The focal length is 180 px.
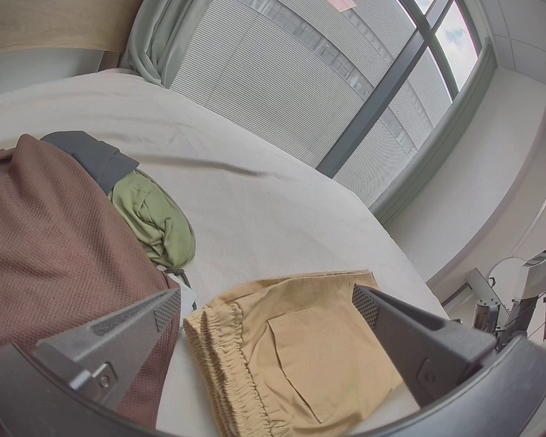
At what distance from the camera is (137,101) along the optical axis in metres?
0.432

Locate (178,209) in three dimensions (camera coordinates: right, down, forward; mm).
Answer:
(-130, -10, 234)

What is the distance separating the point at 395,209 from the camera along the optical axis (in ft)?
5.951

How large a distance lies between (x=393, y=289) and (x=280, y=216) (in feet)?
1.499

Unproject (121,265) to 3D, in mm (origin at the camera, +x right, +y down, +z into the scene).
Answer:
(-129, 44, 128)

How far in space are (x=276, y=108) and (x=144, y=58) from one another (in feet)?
2.755

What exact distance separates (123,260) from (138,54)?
40.03 inches

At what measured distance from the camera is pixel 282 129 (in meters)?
1.200

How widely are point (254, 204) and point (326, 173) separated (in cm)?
116.1

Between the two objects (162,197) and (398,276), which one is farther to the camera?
(398,276)

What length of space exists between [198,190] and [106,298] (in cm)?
25.7

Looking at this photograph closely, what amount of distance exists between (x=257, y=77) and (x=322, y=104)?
0.501m

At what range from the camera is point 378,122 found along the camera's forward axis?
1.236 m

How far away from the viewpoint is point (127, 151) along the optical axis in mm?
263

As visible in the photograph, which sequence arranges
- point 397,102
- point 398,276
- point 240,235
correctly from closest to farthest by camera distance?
point 240,235 < point 398,276 < point 397,102

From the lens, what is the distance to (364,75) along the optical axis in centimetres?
104.6

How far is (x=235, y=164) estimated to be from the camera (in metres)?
0.508

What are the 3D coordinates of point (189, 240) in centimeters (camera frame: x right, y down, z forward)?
(-10.5, 3.0, 22.0)

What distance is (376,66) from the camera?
3.318 ft

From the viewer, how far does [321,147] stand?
4.558 feet

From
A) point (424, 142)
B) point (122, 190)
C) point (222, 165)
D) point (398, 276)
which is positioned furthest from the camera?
point (424, 142)

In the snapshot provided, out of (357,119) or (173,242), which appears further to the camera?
(357,119)
